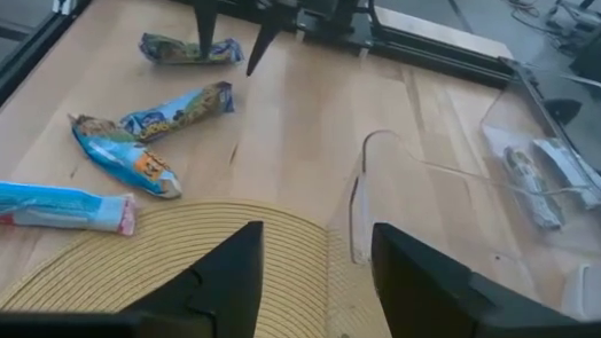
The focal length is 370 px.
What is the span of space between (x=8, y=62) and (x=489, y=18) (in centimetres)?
398.7

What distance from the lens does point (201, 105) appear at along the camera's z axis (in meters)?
0.394

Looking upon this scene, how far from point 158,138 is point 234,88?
13.0 cm

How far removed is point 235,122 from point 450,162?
0.282 m

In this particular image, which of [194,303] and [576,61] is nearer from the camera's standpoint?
[194,303]

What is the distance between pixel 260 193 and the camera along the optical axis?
369 mm

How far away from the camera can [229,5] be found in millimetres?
570

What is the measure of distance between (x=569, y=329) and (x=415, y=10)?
3574 millimetres

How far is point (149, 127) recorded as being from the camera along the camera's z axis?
35.8 cm

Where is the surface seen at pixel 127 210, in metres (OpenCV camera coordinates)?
(-0.144, 0.034, 0.300)

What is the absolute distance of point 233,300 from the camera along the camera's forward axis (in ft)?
0.211

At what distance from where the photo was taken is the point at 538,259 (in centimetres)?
42.1

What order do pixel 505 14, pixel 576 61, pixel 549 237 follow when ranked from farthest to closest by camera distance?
pixel 505 14 > pixel 576 61 > pixel 549 237

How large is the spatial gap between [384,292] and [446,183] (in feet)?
1.308

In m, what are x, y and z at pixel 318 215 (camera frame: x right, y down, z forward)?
(0.017, 0.047, 0.372)

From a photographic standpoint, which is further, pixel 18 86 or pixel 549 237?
pixel 549 237

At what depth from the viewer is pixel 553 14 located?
398.3cm

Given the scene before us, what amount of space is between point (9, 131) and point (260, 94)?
0.270m

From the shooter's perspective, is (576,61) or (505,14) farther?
(505,14)

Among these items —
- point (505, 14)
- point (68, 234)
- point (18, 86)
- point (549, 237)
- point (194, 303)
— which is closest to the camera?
point (194, 303)

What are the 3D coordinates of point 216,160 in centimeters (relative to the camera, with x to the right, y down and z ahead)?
(-8.8, -0.8, 38.1)

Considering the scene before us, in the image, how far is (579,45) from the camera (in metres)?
3.627

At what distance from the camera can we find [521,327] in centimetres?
5.5
